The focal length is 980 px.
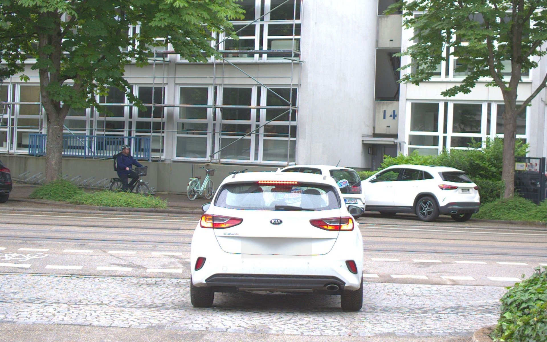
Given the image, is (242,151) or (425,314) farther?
(242,151)

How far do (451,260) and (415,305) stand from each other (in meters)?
5.10

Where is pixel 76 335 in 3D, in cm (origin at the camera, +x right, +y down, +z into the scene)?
(-165, 141, 825)

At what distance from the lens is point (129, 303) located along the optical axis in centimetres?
1050

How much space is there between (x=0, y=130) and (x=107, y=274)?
3035 centimetres

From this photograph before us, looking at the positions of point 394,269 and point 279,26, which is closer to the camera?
point 394,269

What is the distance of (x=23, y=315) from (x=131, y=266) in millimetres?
5069

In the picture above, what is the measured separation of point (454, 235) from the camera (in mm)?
21774

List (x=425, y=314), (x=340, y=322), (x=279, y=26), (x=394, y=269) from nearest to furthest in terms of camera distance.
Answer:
(x=340, y=322) → (x=425, y=314) → (x=394, y=269) → (x=279, y=26)

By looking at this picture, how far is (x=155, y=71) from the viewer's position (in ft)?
125

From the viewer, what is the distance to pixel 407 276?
14357 millimetres

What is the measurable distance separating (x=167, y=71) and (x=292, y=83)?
17.4 feet

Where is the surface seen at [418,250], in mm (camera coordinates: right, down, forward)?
(2655, 1490, 17630)

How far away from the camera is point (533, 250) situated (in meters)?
18.9

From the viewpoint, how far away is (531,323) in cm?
725

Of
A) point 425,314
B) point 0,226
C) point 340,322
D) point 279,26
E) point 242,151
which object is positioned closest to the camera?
point 340,322

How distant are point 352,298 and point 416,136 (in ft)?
104

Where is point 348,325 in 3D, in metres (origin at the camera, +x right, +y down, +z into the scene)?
(0.73, 1.51, 9.38)

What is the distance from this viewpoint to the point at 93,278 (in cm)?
1312

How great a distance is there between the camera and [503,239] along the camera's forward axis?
21.2 metres

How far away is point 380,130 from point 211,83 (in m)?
8.86

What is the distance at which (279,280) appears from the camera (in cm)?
967

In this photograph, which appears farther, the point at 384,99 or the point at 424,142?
the point at 384,99
